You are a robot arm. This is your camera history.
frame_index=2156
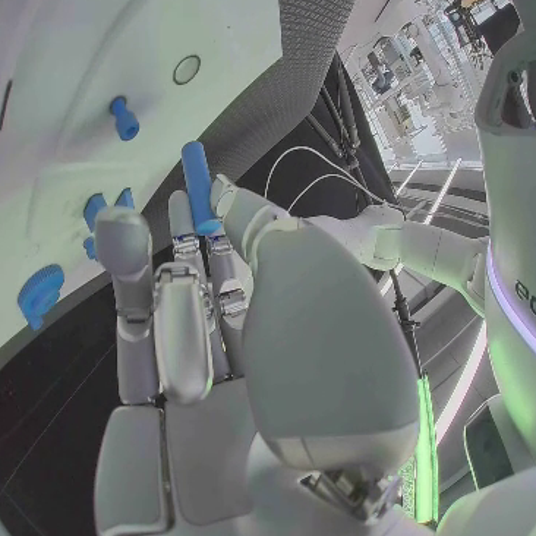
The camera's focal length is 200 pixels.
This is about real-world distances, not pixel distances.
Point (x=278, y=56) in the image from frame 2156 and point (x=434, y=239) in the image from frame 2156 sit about 40 cm from each other.
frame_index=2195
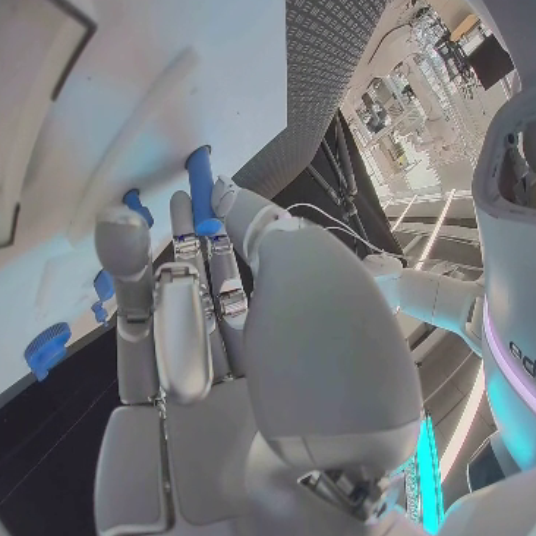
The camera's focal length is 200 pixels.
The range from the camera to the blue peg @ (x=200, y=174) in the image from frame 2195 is 11 cm.
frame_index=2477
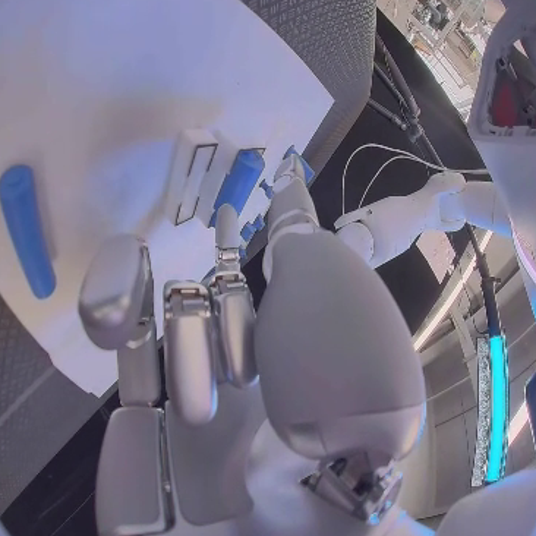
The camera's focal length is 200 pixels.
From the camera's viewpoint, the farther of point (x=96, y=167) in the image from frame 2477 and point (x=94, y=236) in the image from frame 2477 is point (x=94, y=236) in the image from frame 2477.
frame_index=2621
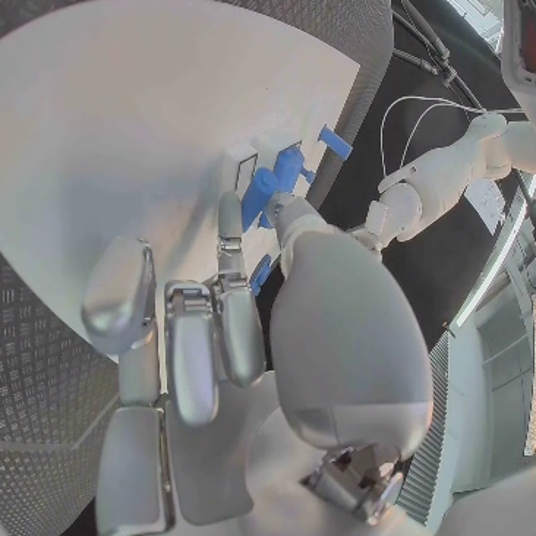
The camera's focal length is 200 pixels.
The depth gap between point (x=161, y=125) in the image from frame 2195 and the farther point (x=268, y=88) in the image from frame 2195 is 4 cm.
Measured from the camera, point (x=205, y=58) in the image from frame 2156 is 11 cm away.
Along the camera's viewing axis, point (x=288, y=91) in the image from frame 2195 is 14 cm out.
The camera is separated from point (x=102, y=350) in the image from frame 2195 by 68 cm.
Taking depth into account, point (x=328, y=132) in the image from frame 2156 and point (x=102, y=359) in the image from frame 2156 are 116 cm apart.
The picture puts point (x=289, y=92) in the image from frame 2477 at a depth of 15 cm.
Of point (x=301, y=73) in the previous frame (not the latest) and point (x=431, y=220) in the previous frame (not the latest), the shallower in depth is point (x=301, y=73) in the previous frame (not the latest).
